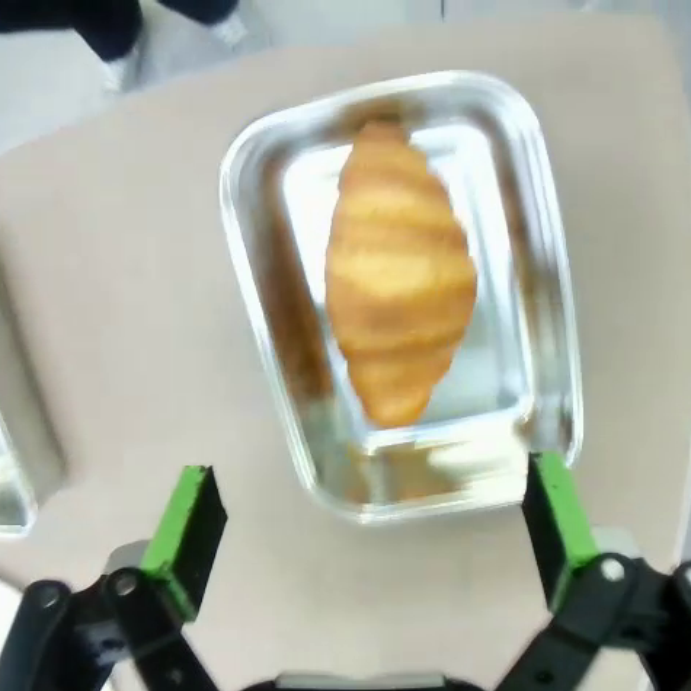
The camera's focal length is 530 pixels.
### What length does the bread at column 400, row 298 have?
13.9 centimeters

